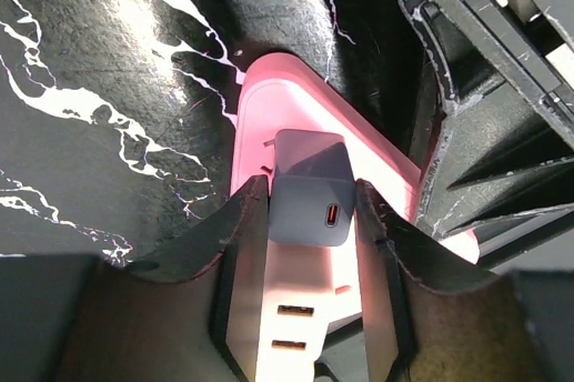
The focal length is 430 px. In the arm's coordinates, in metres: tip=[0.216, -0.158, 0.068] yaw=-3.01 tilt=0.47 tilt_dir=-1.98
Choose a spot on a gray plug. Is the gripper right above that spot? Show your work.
Gray plug: at (313, 192)
Where the gripper would land: (313, 189)
Offset right in the image ≈ -0.002 m
Offset up in the image ≈ 0.006 m
Image right, in the arm's axes = (cos(yaw), sin(yaw)) = (cos(-3.01), sin(-3.01)) = (-0.991, -0.131)
Image up, in the arm's axes = (-sin(yaw), cos(yaw)) = (0.131, -0.991)
Move = offset right × image right + offset up × image up = -0.002 × (-0.991, -0.131) + 0.006 × (0.131, -0.991) = (0.003, -0.006) m
Goal = tip + move = (0.216, -0.158) + (0.003, -0.006) = (0.219, -0.164) m
Distance to move = √(0.003² + (-0.006)²) = 0.007 m
Lined up (within 0.02 m)? 0.007 < 0.02, so yes
